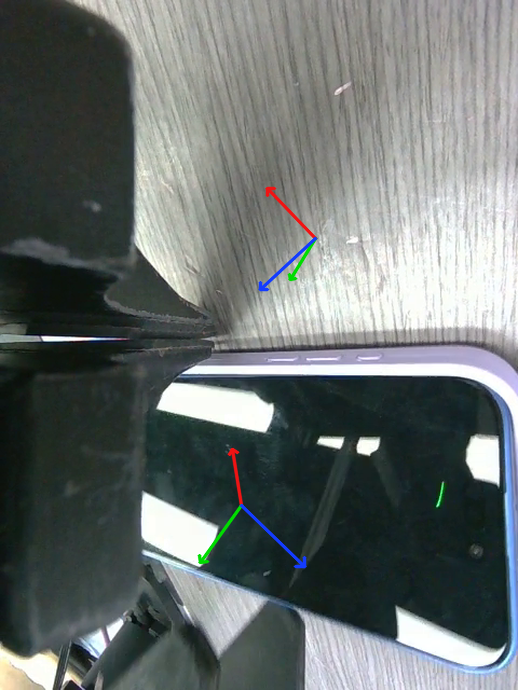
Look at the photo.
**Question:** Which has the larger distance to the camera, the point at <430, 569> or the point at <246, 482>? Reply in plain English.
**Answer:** Given the point at <430, 569> and the point at <246, 482>, the farther one from the lens is the point at <246, 482>.

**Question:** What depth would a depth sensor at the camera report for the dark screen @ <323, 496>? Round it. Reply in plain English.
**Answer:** In camera coordinates, the dark screen @ <323, 496> has a depth of 6 in.

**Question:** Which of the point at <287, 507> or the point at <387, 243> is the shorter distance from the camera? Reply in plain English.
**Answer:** The nearer to the camera, of the point at <287, 507> and the point at <387, 243>, is the point at <387, 243>.

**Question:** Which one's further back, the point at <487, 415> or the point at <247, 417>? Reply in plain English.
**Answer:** Between the point at <487, 415> and the point at <247, 417>, the object deeper in the scene is the point at <247, 417>.

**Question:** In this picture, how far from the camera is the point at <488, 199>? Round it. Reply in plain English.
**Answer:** The z-distance from the camera to the point at <488, 199> is 4 in.

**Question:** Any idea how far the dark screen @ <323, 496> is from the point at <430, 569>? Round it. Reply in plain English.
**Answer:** The real-world distance between the dark screen @ <323, 496> and the point at <430, 569> is approximately 2 in.

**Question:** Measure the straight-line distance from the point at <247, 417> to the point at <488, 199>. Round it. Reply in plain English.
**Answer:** A string stretched from the point at <247, 417> to the point at <488, 199> would measure 4 in.

